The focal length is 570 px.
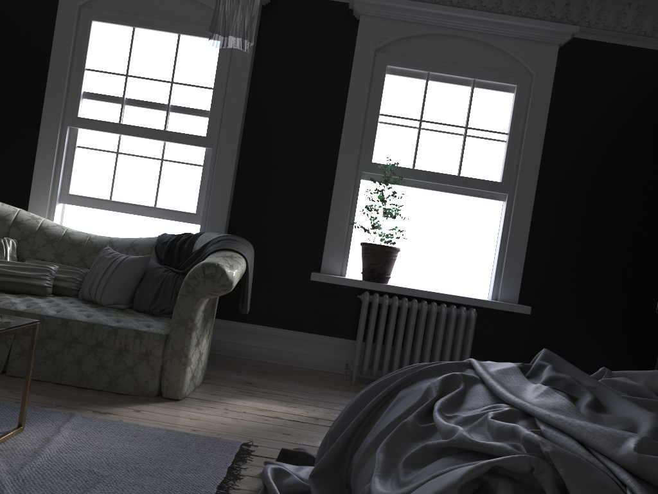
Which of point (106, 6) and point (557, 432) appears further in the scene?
point (106, 6)

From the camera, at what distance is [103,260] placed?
4486mm

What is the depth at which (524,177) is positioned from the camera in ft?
17.2

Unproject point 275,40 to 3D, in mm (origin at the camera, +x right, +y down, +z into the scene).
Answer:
(-507, -2059, 5382)

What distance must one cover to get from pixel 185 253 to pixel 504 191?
2919 millimetres

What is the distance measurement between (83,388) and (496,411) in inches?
111

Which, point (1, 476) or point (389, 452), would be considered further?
point (1, 476)

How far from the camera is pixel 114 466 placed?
261 centimetres

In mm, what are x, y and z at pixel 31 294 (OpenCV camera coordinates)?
(-2257, 276, 4317)

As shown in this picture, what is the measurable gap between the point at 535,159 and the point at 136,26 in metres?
3.89

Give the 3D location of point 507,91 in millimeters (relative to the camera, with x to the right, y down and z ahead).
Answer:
(1658, -1549, 5279)

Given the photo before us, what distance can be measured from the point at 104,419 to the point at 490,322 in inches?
140

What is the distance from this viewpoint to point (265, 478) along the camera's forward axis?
99.8 inches

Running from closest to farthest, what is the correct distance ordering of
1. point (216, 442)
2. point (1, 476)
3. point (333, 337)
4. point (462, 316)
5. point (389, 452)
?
point (389, 452), point (1, 476), point (216, 442), point (462, 316), point (333, 337)

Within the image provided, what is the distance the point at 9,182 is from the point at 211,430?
3.62 meters

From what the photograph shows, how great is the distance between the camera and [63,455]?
264cm

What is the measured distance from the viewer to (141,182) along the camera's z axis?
5385 millimetres

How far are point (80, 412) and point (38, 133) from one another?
328 centimetres

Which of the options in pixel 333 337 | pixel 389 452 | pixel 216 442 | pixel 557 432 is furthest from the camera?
pixel 333 337

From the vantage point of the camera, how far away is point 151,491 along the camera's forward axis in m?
2.42

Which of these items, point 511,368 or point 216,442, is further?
point 216,442

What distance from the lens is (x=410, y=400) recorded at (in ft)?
8.14

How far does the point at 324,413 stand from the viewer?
398 cm
